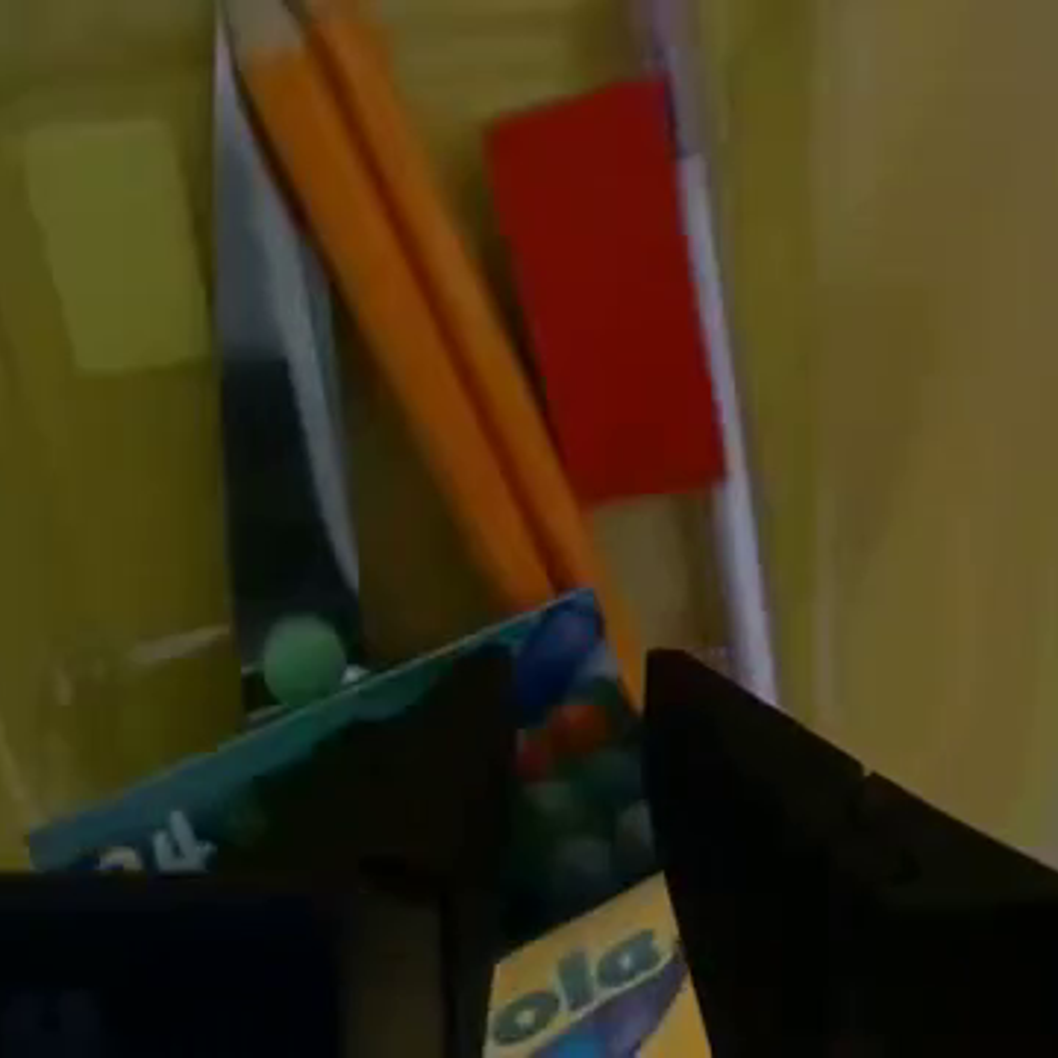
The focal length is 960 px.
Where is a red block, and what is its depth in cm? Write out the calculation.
Position in the image: (580, 157)
Opposite edges: (571, 100), (633, 495)
Apparent size = sqrt((633 - 571)**2 + (495 - 100)**2) = 400 px
Real size ~ 4.3 cm
Depth = focal length * real size / apparent size = 960 * 4.3 / 400 = 10.3 cm
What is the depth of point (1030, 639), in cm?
16.7
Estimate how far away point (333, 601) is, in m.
0.104
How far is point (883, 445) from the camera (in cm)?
14.3
